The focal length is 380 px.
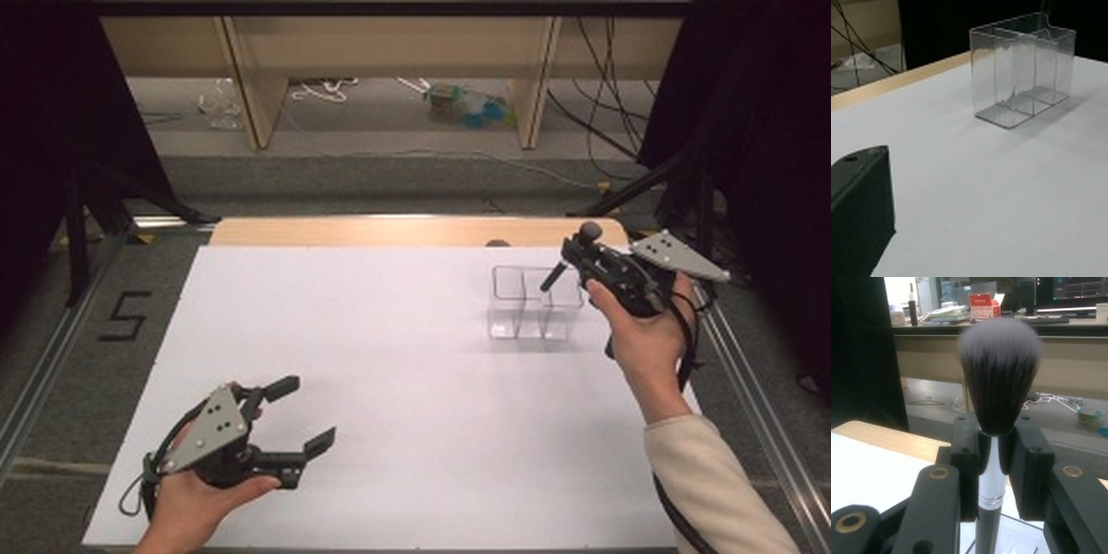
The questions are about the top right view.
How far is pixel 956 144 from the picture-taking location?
15.56 inches

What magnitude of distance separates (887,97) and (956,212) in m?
0.256

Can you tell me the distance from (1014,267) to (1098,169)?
0.145m

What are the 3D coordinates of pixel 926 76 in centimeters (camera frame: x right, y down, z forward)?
(-6.5, -9.8, 60.7)

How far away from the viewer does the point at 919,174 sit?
350 millimetres

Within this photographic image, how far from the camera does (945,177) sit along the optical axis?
0.343m

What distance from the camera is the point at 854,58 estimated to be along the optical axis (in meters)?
1.892

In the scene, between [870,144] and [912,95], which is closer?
[870,144]

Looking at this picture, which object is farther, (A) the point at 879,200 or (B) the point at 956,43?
(B) the point at 956,43

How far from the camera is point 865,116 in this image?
1.506 ft

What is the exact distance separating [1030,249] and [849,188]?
20.6 cm

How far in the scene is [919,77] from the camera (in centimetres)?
60.1

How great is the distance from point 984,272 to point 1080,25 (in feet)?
3.234

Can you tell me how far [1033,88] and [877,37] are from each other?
61.79 inches

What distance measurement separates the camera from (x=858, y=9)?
5.707ft

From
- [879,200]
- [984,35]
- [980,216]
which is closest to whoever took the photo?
[879,200]

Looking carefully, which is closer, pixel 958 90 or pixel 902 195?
pixel 902 195

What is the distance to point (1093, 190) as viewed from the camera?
0.319 metres

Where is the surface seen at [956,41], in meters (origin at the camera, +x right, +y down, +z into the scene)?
(-0.047, -0.382, 1.507)

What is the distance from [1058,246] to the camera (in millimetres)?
264

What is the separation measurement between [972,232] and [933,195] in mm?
56

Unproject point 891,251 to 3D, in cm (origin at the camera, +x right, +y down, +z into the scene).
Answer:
(-5.3, 7.8, 26.8)

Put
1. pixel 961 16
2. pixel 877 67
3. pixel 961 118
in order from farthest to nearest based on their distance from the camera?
1. pixel 877 67
2. pixel 961 16
3. pixel 961 118
